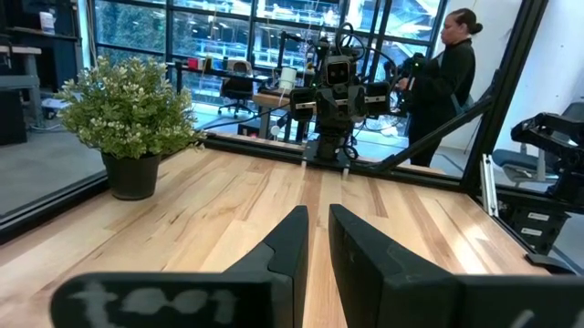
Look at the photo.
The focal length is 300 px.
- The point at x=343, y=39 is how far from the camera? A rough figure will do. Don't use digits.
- sixty-four centimetres
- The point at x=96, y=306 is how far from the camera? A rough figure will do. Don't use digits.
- four centimetres
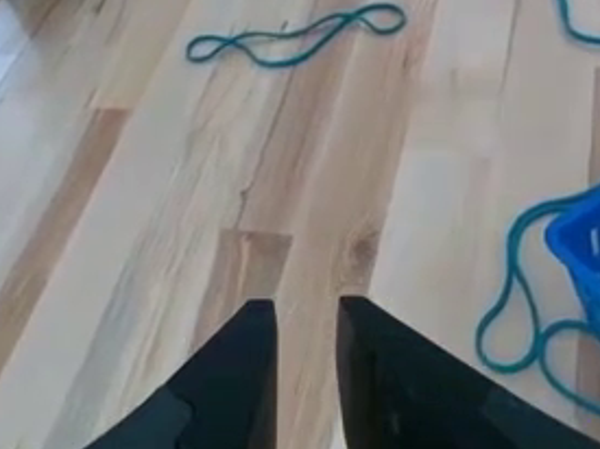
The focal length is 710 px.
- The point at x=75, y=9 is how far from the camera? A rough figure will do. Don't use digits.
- fifty-three centimetres
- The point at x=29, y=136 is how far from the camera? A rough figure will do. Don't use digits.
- forty-five centimetres
